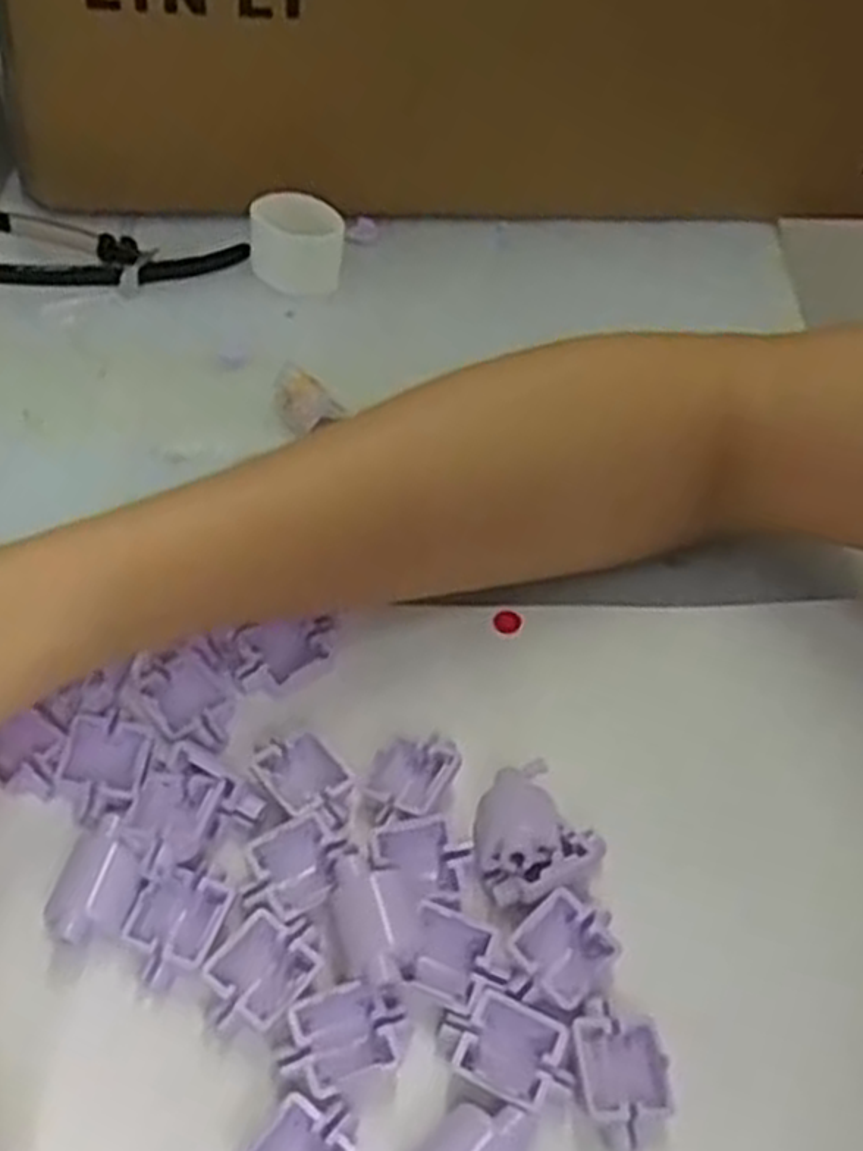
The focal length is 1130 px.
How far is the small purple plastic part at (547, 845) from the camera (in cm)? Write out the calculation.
Opposite edges: (530, 762), (530, 908)
Actual span: about 3.5 cm
Span in pixels = 908 - 762 = 146 px
Distance from the camera = focal length * actual span / span in pixels = 1130 * 3.5 / 146 = 27.1 cm
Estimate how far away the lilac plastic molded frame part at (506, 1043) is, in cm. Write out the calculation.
Opposite edges: (443, 1017), (570, 1082)
Actual span: about 3.0 cm
Span in pixels = sqrt((570 - 443)^2 + (1082 - 1017)^2) = 143 px
Distance from the camera = focal length * actual span / span in pixels = 1130 * 3.0 / 143 = 23.7 cm
